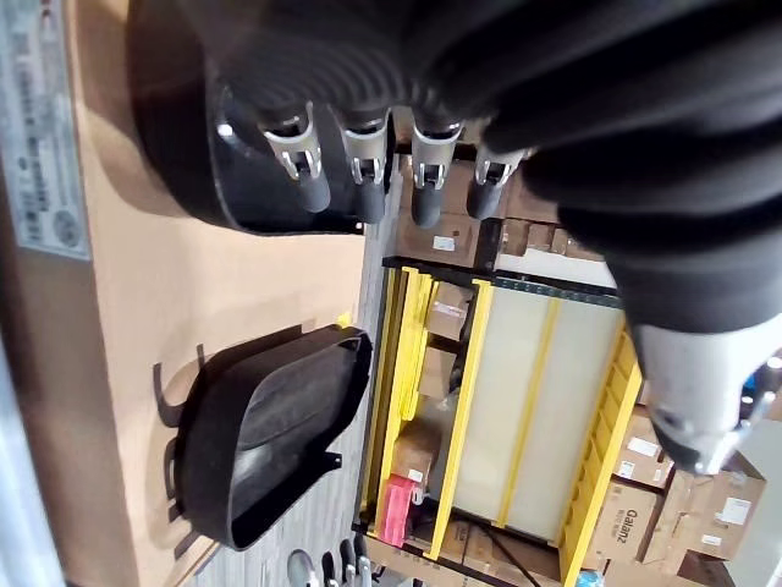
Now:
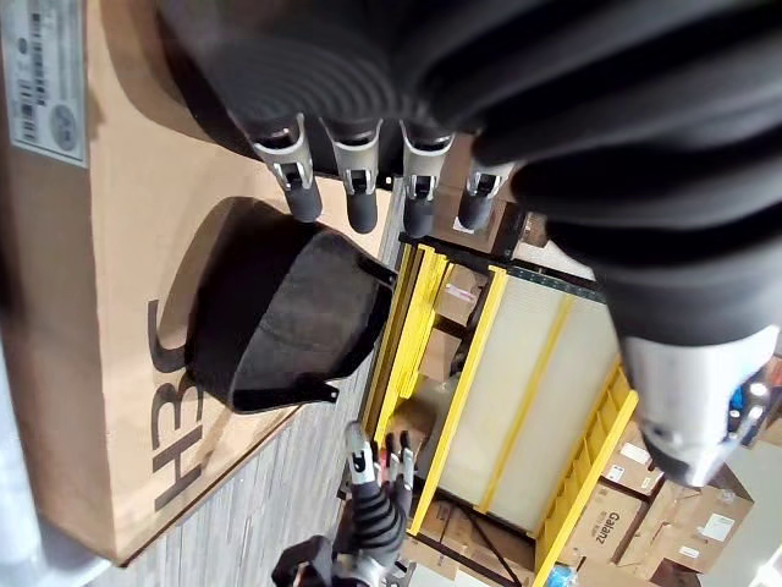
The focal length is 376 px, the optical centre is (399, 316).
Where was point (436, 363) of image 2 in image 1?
[435, 381]
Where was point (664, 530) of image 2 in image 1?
[682, 521]
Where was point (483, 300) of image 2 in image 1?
[472, 313]
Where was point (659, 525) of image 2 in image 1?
[677, 516]
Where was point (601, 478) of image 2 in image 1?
[613, 476]
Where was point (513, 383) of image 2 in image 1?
[513, 391]
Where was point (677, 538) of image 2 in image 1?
[697, 528]
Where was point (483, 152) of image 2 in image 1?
moved
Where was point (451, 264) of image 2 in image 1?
[436, 282]
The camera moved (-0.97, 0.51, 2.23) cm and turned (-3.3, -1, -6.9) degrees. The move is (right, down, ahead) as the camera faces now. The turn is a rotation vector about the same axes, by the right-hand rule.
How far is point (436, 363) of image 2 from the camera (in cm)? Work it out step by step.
Match in image 1: (435, 381)
Lens distortion: small
Corrected for the turn = (435, 381) rotated by (3.3, 1, 6.9) degrees = (435, 363)
Disparity in x = 435 - 436 = -1 px, too small to triangulate
Depth: about 192.9 cm
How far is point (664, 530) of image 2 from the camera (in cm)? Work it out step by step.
Match in image 1: (682, 521)
Lens distortion: small
Corrected for the turn = (682, 521) rotated by (3.3, 1, 6.9) degrees = (658, 528)
Disparity in x = 658 - 664 = -6 px, too small to triangulate
Depth: about 174.2 cm
